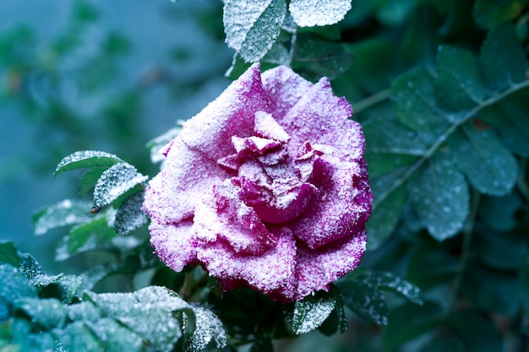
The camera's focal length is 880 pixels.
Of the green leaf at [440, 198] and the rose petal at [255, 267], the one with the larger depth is the green leaf.
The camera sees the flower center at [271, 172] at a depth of 10.8 inches.
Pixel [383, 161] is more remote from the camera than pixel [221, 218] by 3.8 inches.
